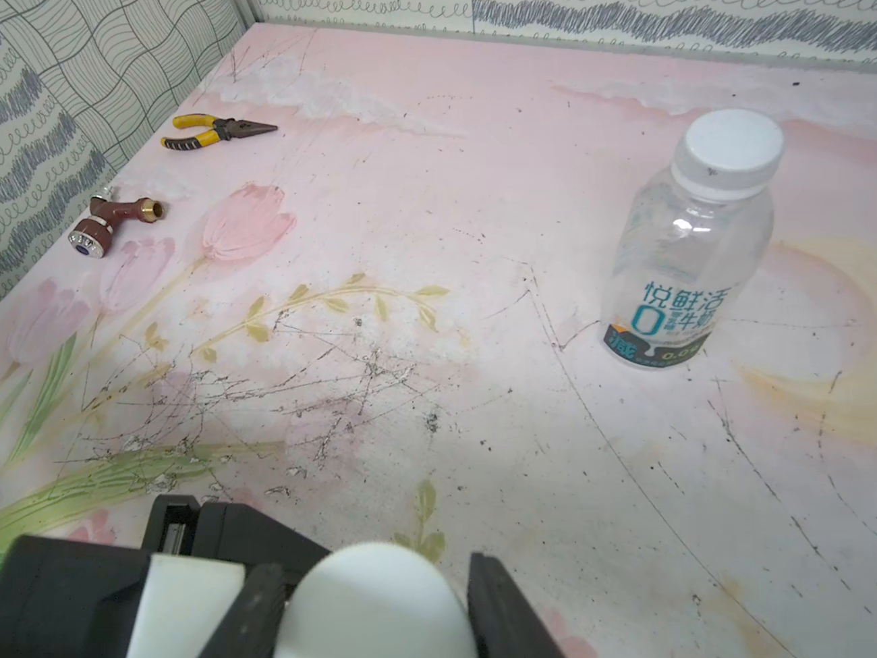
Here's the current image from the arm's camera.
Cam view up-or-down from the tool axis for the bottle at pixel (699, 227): up
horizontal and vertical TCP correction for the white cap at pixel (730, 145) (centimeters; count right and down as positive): (16.1, -6.4)
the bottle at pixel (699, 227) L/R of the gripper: right
